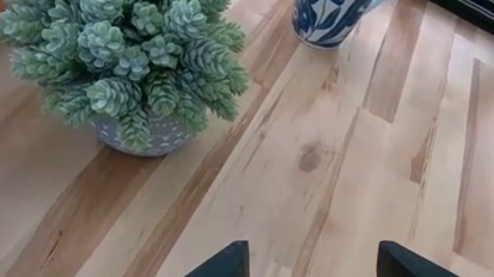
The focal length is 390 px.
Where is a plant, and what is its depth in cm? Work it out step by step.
Location: (115, 16)
Edges: (11, 62), (237, 62)
Span in pixels = 237 - 11 = 226 px
True span ≈ 12.5 cm
Depth = focal length · true span / span in pixels = 390 · 12.5 / 226 = 21.6 cm
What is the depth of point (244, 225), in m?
0.306
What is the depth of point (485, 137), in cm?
46.3
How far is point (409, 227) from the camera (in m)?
0.355
